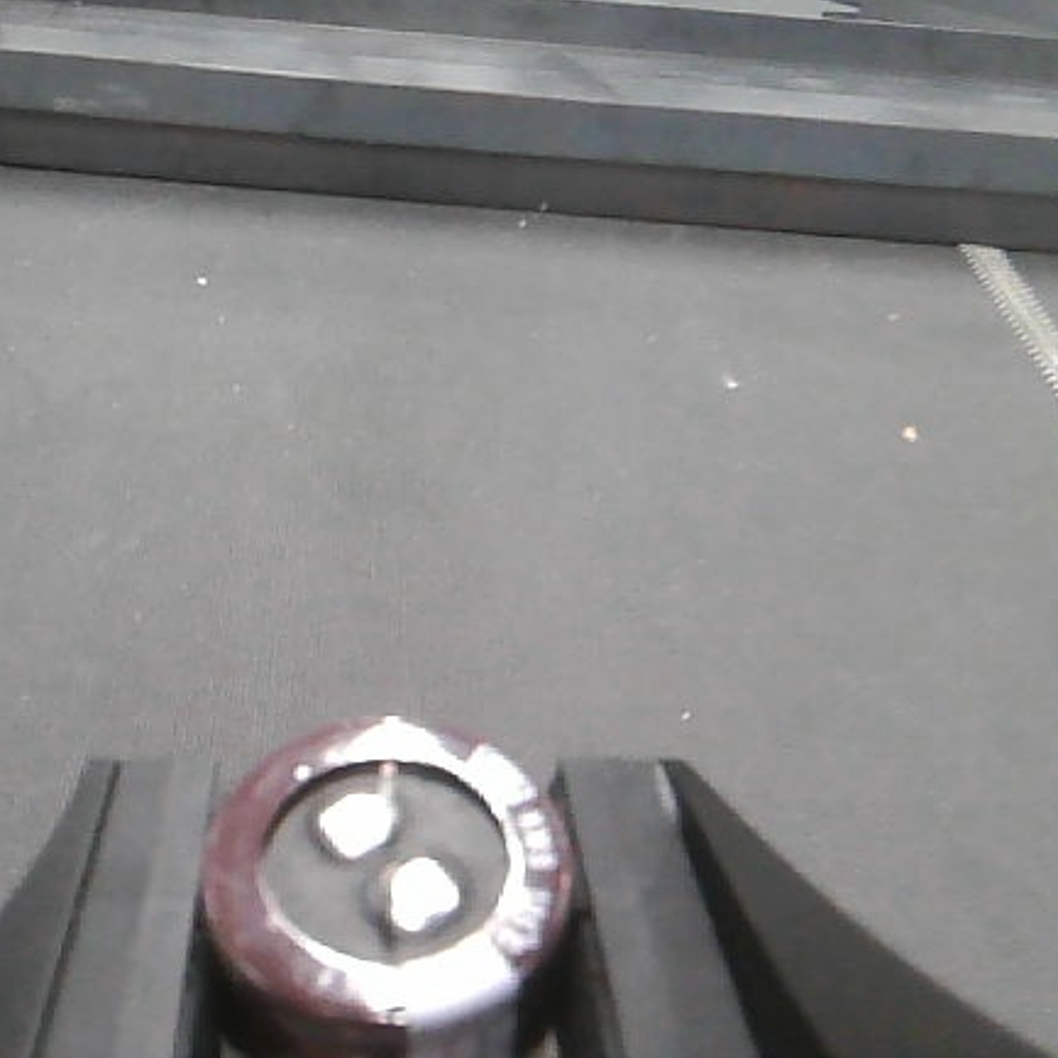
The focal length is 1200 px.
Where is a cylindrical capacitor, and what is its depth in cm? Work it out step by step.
Pixel: (389, 863)
Opposite edges: (211, 932), (563, 932)
Size in the image = 563 - 211 = 352 px
True size ≈ 2.6 cm
Distance = focal length × true size / size in the image = 1200 × 2.6 / 352 = 8.9 cm
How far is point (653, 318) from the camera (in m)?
0.705
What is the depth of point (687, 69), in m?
0.959
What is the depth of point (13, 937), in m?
0.087
